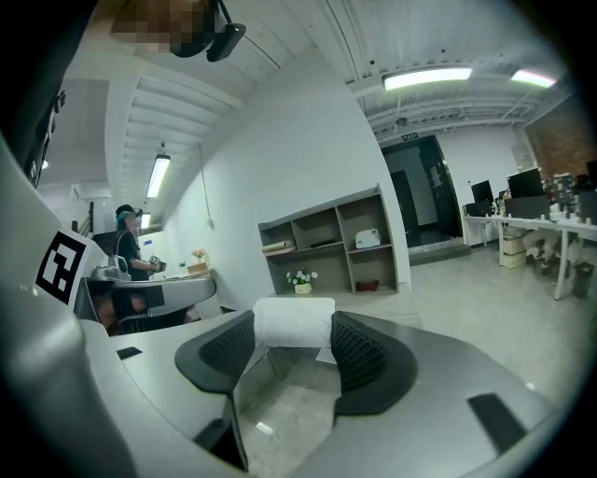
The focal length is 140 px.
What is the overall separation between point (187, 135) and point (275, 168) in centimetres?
154.5

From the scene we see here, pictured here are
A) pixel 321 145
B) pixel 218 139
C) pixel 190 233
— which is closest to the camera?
pixel 321 145

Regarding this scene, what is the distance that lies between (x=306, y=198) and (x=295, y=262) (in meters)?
0.49

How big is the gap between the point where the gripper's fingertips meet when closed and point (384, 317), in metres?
0.59

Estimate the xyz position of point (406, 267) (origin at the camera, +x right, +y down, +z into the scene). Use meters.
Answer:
(0.638, 0.152, 0.696)

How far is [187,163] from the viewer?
1835 mm

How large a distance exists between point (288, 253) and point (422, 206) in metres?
3.47

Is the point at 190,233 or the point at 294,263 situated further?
the point at 190,233

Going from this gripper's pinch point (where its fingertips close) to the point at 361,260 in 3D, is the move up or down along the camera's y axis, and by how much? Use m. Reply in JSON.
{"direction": "down", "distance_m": 0.067}

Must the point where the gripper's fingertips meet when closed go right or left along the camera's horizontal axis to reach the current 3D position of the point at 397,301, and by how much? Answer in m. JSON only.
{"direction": "right", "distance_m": 0.487}

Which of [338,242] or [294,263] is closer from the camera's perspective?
[338,242]

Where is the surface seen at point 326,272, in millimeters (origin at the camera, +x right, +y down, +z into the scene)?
(202, 214, 959)

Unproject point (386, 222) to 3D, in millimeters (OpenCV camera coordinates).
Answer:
(457, -96, 645)

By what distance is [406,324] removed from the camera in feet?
1.30

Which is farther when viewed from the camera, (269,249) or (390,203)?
(269,249)

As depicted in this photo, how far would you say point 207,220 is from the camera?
5.312 ft

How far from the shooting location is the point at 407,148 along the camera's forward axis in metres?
2.44

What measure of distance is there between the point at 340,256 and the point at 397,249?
13.70 inches

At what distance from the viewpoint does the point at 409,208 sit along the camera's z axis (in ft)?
9.15

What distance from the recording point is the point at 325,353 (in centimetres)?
82.3

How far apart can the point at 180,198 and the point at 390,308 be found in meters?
3.18

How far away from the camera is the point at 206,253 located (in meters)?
1.78

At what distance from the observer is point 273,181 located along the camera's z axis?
1050 mm

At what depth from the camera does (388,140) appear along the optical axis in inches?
84.52

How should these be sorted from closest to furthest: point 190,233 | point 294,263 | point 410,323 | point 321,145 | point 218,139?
point 410,323 < point 321,145 < point 294,263 < point 218,139 < point 190,233

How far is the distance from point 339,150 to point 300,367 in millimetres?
1578

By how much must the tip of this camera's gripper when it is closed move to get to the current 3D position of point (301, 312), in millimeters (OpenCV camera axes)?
(10, -2, -11)
